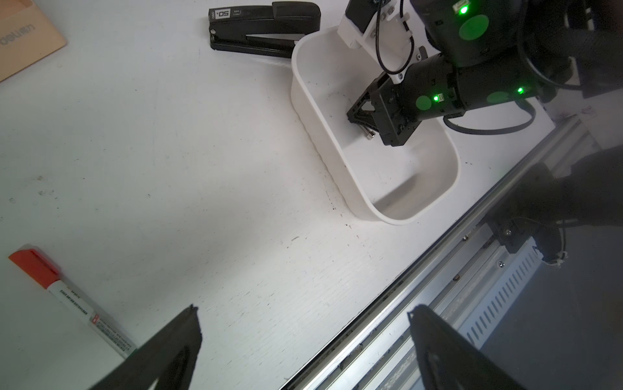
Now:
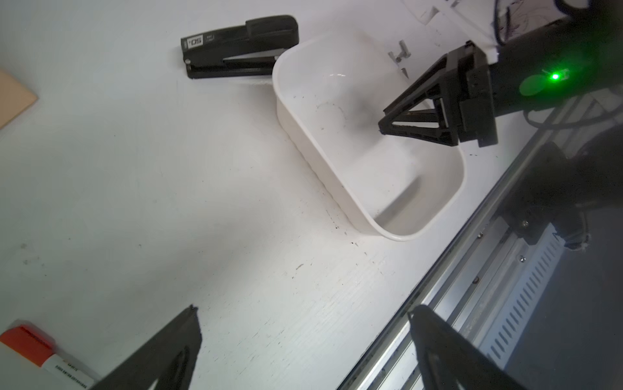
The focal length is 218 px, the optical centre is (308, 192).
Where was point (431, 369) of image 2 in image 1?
on the gripper
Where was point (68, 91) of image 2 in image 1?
[97, 42]
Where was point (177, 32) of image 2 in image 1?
[205, 4]
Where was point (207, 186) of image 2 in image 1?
[217, 151]
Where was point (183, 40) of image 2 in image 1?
[211, 10]
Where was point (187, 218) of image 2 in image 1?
[195, 177]
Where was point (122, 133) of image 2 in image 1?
[143, 89]
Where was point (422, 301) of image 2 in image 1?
[405, 290]
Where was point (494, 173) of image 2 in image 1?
[485, 183]
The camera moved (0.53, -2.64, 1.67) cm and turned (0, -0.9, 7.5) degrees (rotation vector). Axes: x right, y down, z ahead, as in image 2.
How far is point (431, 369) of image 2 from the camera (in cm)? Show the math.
Same point in image 1: it moves with the camera, so can't triangulate
Depth by eye ~ 8.2 cm
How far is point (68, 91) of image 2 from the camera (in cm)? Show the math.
Same point in image 1: (97, 42)
Lens distortion: small, but non-square pixels can throw off triangulation
Depth by eye ~ 25.1 cm
